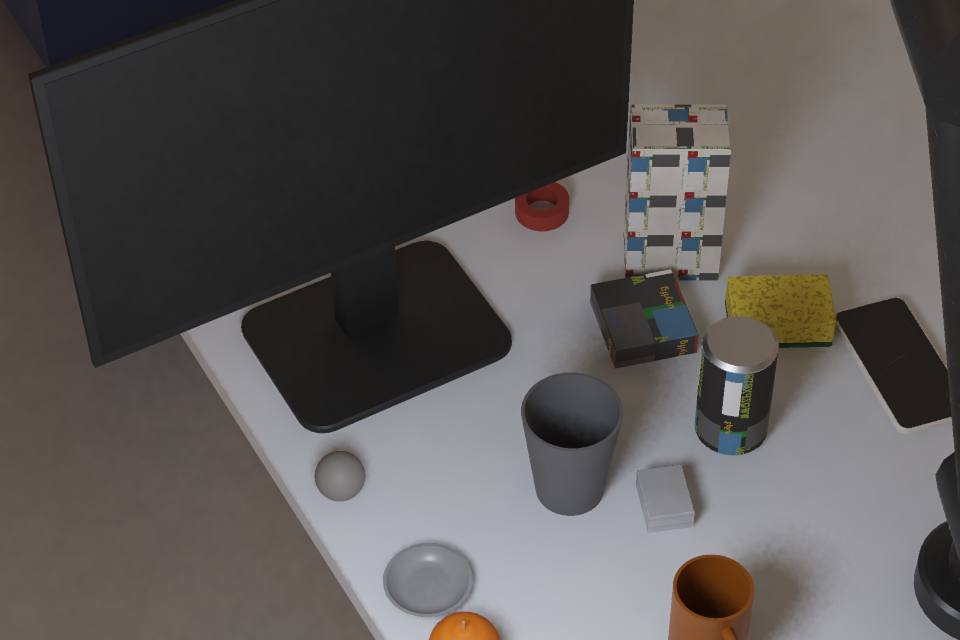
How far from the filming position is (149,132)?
5.683 feet

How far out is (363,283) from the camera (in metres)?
2.005

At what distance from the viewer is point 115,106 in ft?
5.564

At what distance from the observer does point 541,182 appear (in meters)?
2.021

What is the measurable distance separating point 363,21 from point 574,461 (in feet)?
1.340

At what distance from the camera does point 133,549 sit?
8.690ft

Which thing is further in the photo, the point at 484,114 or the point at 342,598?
the point at 342,598

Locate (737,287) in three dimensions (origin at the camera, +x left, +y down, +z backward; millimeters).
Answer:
(-242, -31, -2045)

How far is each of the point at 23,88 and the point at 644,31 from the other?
1.214m

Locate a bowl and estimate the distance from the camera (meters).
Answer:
[427, 580], 1.865 meters

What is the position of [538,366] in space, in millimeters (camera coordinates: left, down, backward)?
(-55, 43, -2031)

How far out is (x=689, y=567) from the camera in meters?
1.782

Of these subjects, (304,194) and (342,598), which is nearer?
(304,194)

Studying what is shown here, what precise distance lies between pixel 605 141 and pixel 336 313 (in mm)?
299

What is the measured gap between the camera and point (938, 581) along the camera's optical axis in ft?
5.972

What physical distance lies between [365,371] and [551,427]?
0.662 feet

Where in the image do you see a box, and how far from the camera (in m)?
(676, 190), 2.010 m

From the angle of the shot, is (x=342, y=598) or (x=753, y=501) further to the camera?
(x=342, y=598)

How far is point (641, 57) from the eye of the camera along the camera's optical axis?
231.9cm
